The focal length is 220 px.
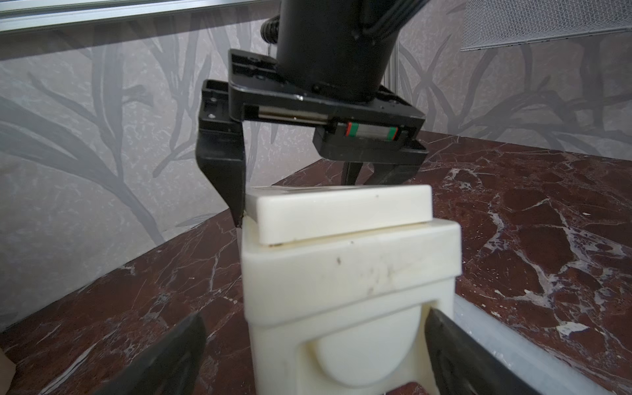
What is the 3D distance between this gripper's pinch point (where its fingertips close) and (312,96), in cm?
9.2

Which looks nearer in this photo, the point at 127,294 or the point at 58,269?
the point at 127,294

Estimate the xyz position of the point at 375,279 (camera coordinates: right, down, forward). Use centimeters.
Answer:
(2.1, 2.6, 7.5)

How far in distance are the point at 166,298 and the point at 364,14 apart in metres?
0.44

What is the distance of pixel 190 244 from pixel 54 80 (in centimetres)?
33.4

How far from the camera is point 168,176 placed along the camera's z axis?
1.615 ft

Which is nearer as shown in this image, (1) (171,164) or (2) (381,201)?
(2) (381,201)

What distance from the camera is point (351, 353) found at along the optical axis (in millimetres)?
79

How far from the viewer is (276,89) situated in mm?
94

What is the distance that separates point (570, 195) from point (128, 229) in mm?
832

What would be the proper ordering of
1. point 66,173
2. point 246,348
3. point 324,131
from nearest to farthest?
point 324,131, point 246,348, point 66,173

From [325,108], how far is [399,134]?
0.05 m

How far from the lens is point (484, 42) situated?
1.509 feet

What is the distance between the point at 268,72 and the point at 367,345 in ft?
0.40

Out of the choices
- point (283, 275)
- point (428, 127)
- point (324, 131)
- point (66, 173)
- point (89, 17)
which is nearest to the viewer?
point (283, 275)

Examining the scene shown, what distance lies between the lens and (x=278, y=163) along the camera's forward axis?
0.64 m

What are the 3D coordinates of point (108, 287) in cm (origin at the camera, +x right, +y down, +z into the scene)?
(-38.2, 15.9, 41.0)

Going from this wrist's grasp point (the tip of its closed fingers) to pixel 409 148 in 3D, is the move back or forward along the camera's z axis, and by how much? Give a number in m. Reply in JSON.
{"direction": "forward", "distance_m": 0.037}

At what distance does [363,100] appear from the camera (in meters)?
0.11

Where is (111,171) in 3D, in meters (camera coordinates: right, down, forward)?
(-0.398, -0.045, 0.434)

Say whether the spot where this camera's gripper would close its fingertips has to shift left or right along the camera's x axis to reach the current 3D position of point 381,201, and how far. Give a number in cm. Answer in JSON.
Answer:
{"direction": "right", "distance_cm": 2.3}

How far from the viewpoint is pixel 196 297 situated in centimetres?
35.1

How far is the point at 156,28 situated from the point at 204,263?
418mm

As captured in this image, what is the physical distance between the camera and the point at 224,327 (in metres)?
0.30

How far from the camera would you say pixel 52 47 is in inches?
13.69

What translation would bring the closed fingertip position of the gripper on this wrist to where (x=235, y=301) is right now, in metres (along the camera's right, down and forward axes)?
(-0.119, 0.096, 0.237)

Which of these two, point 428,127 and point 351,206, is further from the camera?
point 428,127
